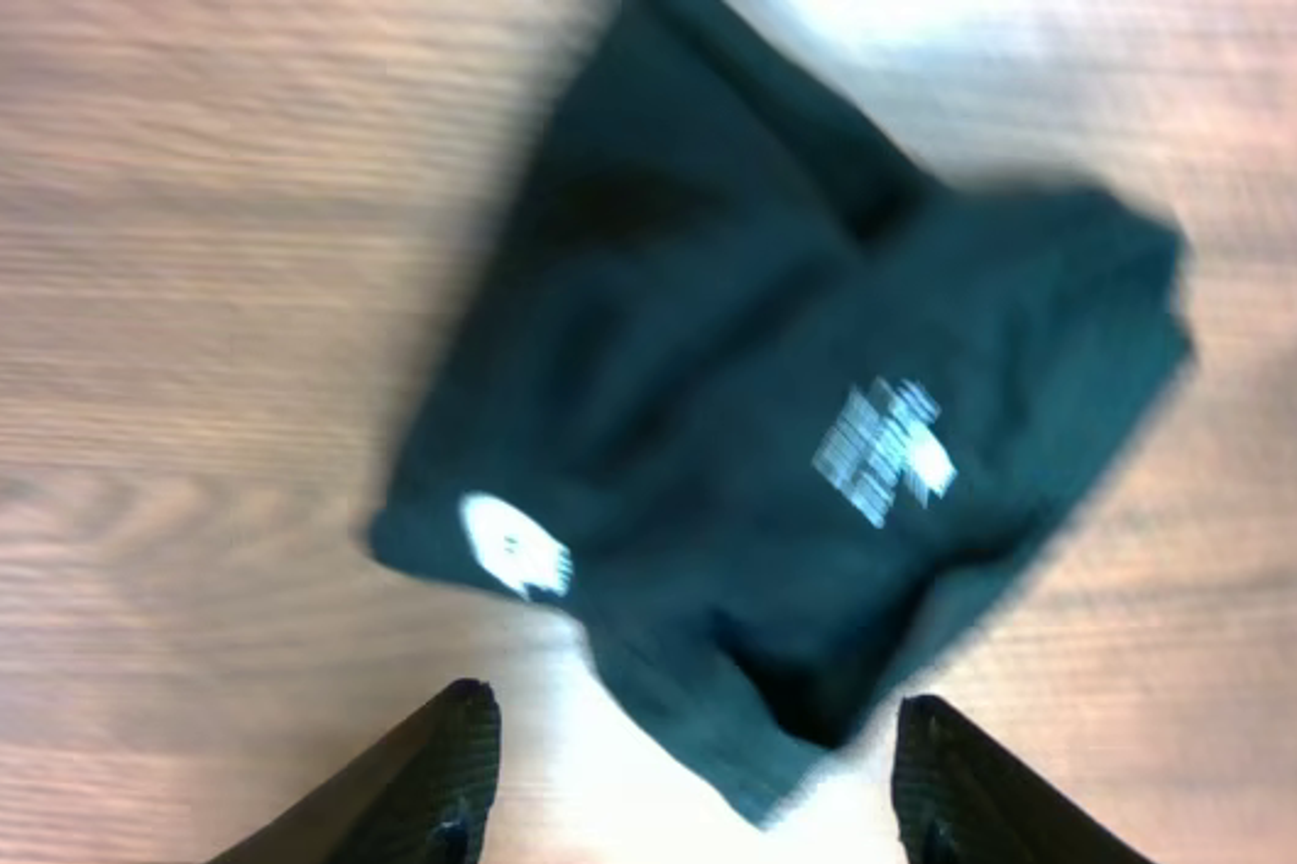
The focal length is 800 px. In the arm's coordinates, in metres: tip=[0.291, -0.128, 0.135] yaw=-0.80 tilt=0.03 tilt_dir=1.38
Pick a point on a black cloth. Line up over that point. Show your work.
Black cloth: at (752, 290)
Going straight down, the gripper lands at: (706, 422)
Gap right in the picture ≈ 0.009 m
Gap up in the picture ≈ 0.028 m
Picture right, in the arm's axes = (cos(yaw), sin(yaw)) = (cos(-0.80), sin(-0.80)) = (0.697, -0.717)
Picture up, in the arm's axes = (-sin(yaw), cos(yaw)) = (0.717, 0.697)
Move = gap right × picture right + gap up × picture up = 0.009 × (0.697, -0.717) + 0.028 × (0.717, 0.697) = (0.026, 0.013) m
New position = tip + move = (0.291, -0.128) + (0.026, 0.013) = (0.317, -0.115) m
Distance to move = √(0.026² + 0.013²) = 0.029 m
Lined up to begin with (within 0.02 m)? 0.029 ≥ 0.02, so no
